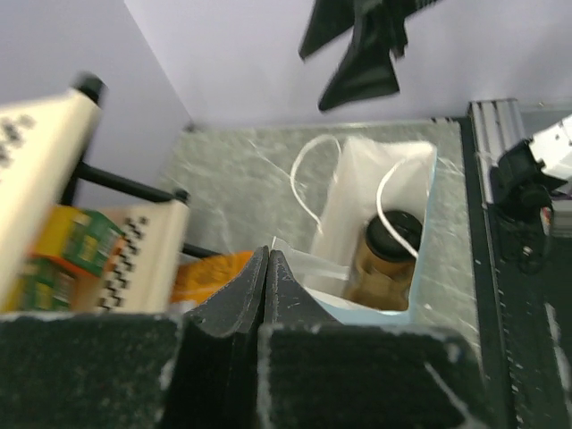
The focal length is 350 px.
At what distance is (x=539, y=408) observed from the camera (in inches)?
18.57

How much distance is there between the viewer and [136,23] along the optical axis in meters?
0.759

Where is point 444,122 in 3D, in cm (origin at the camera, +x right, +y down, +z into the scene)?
(35.8, -21.0, 77.8)

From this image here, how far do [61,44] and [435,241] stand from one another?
748 mm

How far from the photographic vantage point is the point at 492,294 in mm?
567

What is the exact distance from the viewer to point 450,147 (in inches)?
28.99

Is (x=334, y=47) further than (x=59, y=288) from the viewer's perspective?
Yes

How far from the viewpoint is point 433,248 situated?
0.628 metres

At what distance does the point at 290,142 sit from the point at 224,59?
24.2 centimetres

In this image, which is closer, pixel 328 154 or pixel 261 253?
pixel 261 253

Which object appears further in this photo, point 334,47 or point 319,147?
point 319,147

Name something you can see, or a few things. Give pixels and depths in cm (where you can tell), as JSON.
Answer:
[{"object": "bag", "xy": [422, 201]}, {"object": "takeout coffee", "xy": [391, 257], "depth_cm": 50.7}]

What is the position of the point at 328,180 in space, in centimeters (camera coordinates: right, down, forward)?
(9.5, -8.0, 76.5)

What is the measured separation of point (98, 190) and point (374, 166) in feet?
1.813

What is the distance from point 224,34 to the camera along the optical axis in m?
0.749

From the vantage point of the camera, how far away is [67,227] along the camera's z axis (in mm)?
442

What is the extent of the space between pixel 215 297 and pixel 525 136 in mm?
821

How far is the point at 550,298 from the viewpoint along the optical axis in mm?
536
